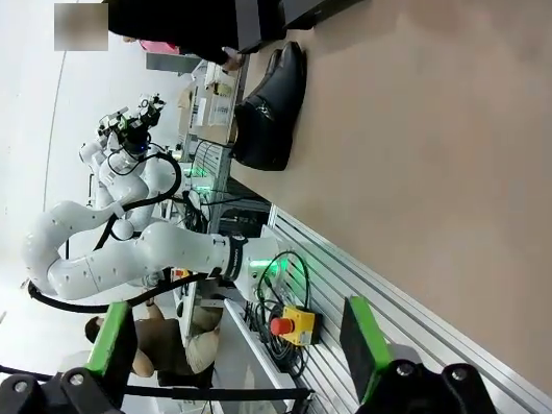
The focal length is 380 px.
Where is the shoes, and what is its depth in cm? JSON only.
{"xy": [269, 106], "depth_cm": 71.3}
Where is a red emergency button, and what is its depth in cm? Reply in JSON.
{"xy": [289, 324], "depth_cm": 77.3}
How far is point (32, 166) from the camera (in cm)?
430.2
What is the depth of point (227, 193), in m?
2.092
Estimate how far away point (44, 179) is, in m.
4.377
